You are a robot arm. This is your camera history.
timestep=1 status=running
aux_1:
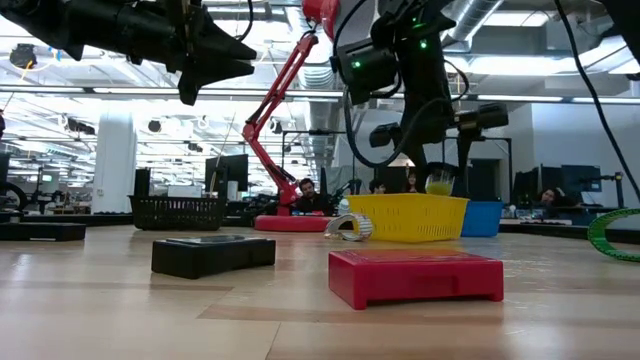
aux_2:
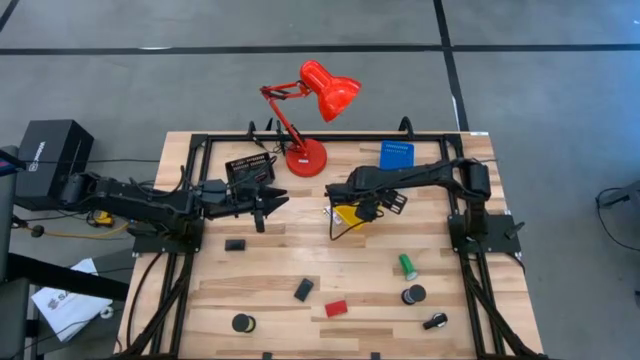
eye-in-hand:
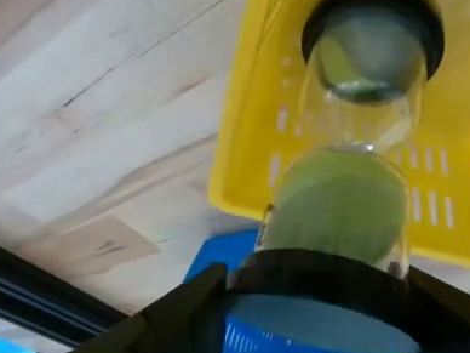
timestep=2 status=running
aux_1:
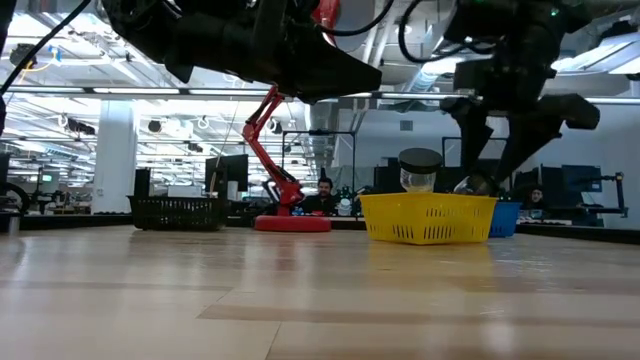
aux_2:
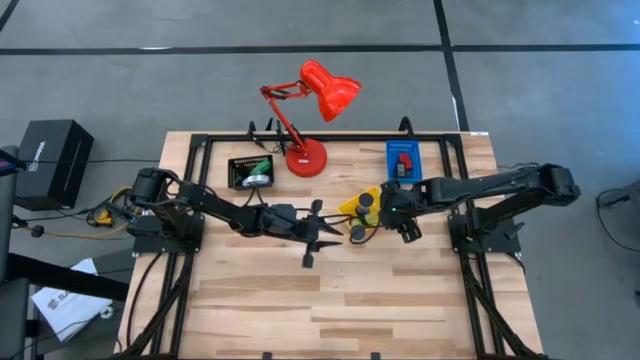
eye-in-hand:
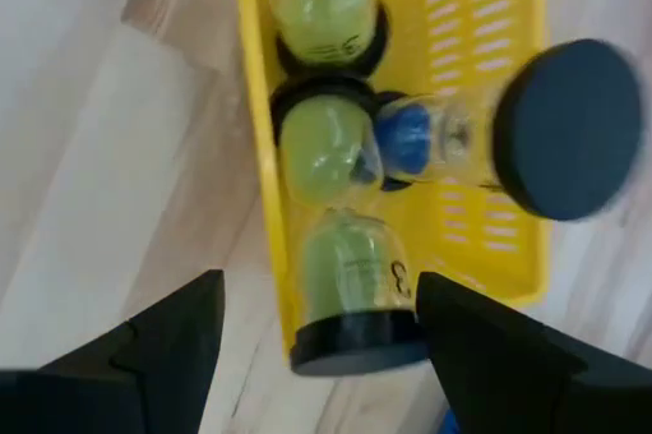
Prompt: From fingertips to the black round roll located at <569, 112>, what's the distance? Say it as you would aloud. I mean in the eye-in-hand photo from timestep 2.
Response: Eight centimetres

